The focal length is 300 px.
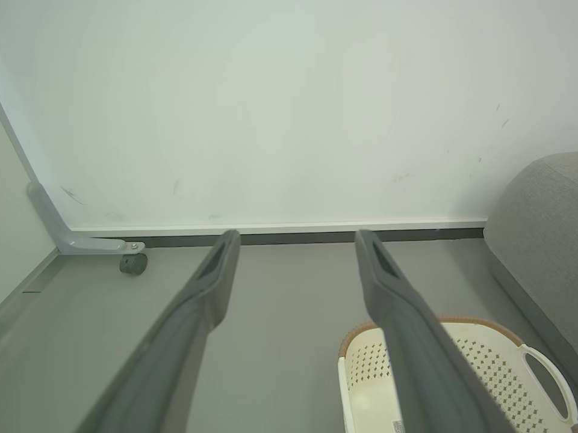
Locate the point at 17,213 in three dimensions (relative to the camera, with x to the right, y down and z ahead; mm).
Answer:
(-574, -8, 606)

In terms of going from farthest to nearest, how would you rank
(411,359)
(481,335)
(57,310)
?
(57,310) > (481,335) > (411,359)

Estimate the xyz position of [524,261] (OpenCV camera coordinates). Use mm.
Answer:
(481, 92, 560)

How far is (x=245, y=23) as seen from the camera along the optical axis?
1.827ft

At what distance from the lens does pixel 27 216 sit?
2.072ft

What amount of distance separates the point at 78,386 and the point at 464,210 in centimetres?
98.7

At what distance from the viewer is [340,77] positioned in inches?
24.09

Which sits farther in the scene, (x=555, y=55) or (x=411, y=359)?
(x=555, y=55)

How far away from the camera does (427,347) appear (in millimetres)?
67

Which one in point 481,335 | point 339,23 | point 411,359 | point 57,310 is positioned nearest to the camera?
point 411,359

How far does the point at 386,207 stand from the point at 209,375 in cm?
58.4

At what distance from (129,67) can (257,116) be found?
27.1 centimetres

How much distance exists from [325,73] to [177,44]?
29.5cm

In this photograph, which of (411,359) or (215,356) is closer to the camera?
(411,359)

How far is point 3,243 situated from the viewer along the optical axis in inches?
22.47

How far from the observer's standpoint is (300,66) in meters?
0.599

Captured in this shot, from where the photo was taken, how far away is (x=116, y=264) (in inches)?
30.07

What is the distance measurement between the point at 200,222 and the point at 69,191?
1.077 ft

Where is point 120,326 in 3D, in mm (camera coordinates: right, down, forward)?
(-362, 238, 618)

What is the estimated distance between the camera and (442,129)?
674 mm

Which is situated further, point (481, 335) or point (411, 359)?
point (481, 335)

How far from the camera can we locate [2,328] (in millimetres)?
600

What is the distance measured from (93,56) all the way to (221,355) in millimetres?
646
